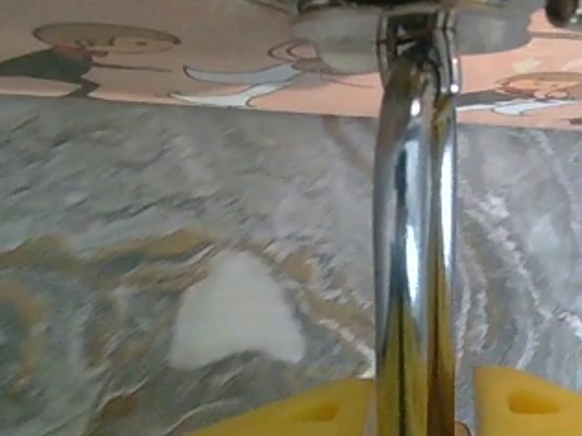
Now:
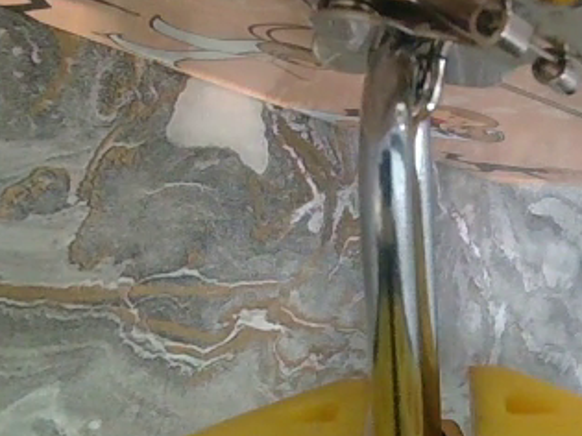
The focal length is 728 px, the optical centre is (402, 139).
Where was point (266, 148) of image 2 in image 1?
[299, 331]
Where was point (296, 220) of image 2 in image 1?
hidden
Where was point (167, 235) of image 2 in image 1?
out of view
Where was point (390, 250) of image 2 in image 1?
moved
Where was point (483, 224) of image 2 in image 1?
out of view
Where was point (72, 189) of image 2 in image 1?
out of view
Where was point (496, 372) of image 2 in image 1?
on the gripper
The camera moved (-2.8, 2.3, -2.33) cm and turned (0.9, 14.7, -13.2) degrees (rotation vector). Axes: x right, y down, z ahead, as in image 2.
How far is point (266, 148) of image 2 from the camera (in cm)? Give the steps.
Match in image 1: (299, 331)
Lens distortion: small
Corrected for the turn = (299, 331) rotated by (-0.9, -14.7, 13.2) degrees = (50, 306)
Shift in x = 50 - 266 = -216 px
Pixels from centre = 50 - 402 = -352 px
Depth = (focal length * move right - pixels from centre * move ahead) / shift = (728 * (-2.8) - (-352) * (-2.33)) / (-216) = (-2038.4 - 820.16) / (-216) = -2858.56 / (-216) = 13.2 cm
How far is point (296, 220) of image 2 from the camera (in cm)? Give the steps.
Match in image 1: hidden, so can't triangulate
Estimated depth ≈ 13.7 cm
